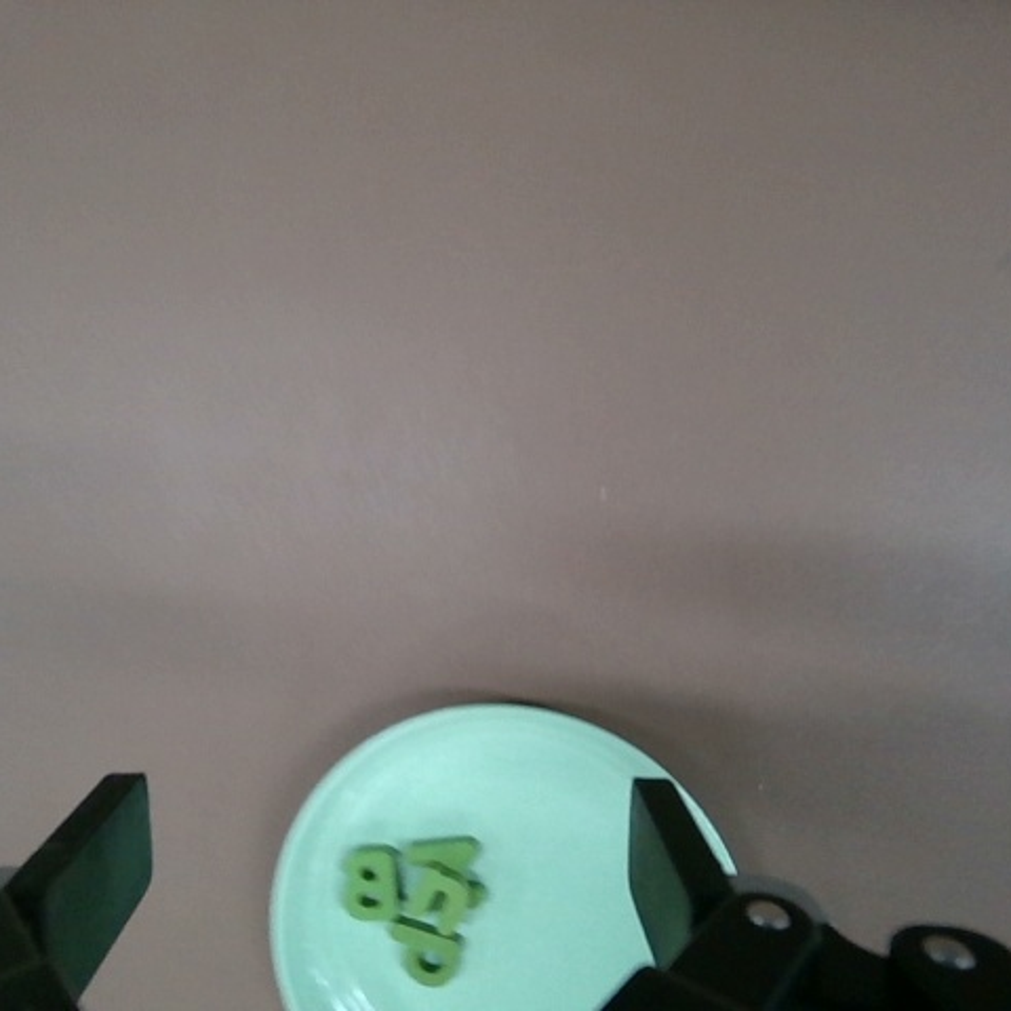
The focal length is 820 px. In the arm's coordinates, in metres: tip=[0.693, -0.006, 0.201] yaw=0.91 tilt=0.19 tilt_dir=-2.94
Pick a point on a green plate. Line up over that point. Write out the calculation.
Green plate: at (529, 780)
Where the gripper would land: (485, 669)
Error right in the image ~ 0.020 m
Error up in the image ~ -0.048 m
Image right, in the arm's axes = (cos(yaw), sin(yaw)) = (cos(0.91), sin(0.91)) = (0.614, 0.790)
Image up, in the arm's axes = (-sin(yaw), cos(yaw)) = (-0.790, 0.614)
Move = error right * image right + error up * image up = 0.020 * (0.614, 0.790) + (-0.048) * (-0.790, 0.614) = (0.050, -0.014) m
New position = tip + move = (0.693, -0.006) + (0.050, -0.014) = (0.743, -0.020) m
Distance to move = sqrt(0.050**2 + (-0.014)**2) = 0.052 m
Lined up before the move (within 0.02 m)? 0.052 >= 0.02, so no
